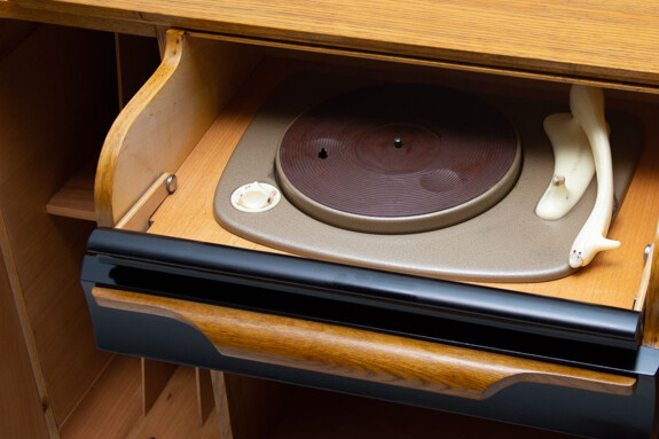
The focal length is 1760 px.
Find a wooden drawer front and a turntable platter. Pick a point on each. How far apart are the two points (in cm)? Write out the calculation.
Wooden drawer front: pixel (362, 358), depth ≈ 162.3 cm
Turntable platter: pixel (398, 159), depth ≈ 176.8 cm
Difference in the image plane ≈ 18.7 cm
Depth difference = 176.8 − 162.3 = 14.5 cm
Distance = √(difference in the image plane² + depth difference²) = √(18.7² + 14.5²) = 23.7 cm
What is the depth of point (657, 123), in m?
1.84
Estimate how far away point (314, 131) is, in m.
1.81
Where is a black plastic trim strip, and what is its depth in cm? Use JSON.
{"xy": [369, 288], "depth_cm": 160.0}
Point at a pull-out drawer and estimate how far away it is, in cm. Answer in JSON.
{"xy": [371, 302], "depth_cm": 161.3}
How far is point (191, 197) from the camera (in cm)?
175.4
